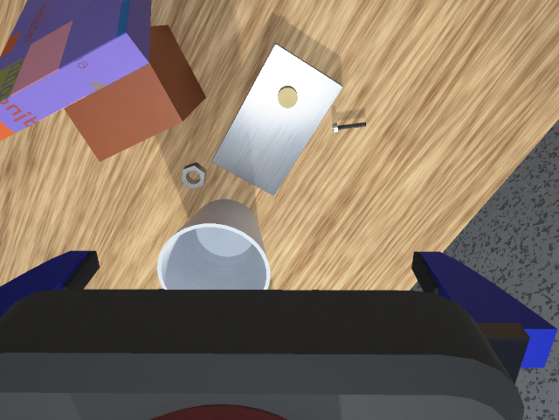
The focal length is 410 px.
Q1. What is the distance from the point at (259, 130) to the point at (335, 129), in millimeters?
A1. 64 mm

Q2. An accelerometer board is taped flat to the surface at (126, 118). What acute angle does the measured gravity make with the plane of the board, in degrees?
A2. 90 degrees

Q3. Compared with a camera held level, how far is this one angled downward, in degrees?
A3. 65 degrees

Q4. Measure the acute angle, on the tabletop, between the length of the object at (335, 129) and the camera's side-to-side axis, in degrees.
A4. 7 degrees

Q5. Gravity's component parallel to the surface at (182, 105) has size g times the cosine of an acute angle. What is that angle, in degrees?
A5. 0 degrees

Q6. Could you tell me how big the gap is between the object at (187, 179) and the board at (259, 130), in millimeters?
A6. 12 mm

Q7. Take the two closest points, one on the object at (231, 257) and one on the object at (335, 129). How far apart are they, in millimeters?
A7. 103 mm

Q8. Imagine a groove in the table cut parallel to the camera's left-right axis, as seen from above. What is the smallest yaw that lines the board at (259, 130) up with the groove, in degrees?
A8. 59 degrees

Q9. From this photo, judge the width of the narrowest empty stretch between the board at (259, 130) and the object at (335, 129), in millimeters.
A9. 11 mm

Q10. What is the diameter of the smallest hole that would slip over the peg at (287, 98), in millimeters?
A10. 16 mm

